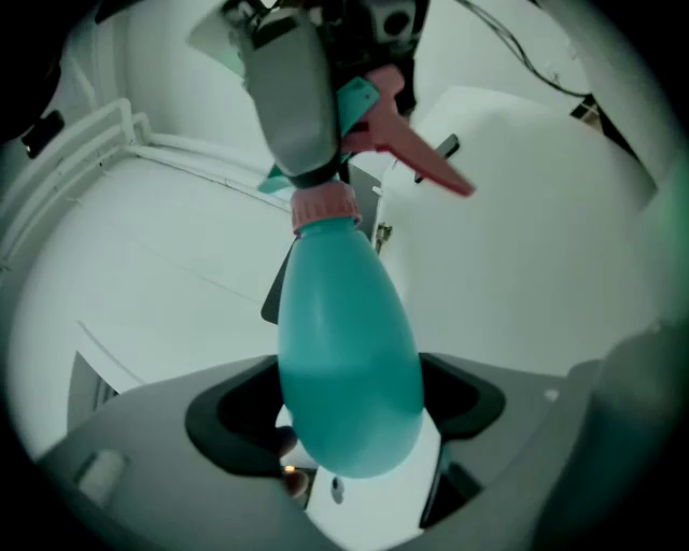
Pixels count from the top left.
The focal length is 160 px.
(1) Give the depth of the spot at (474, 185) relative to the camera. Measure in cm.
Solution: 21.8 cm.
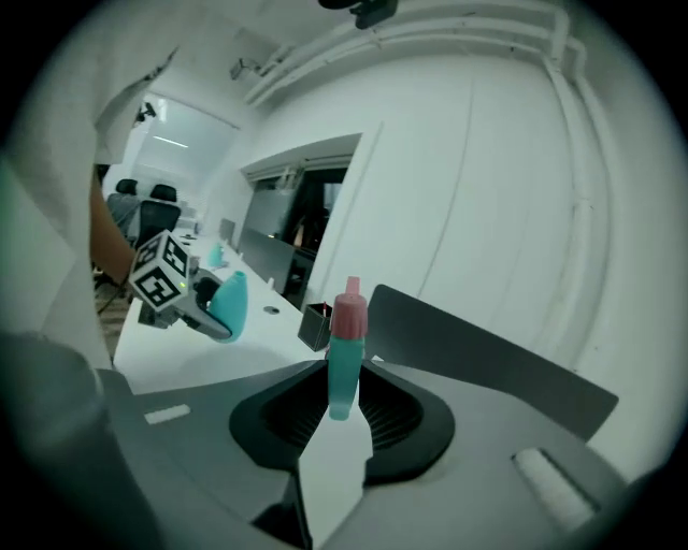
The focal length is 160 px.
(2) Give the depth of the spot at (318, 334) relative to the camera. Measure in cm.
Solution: 43.1 cm.
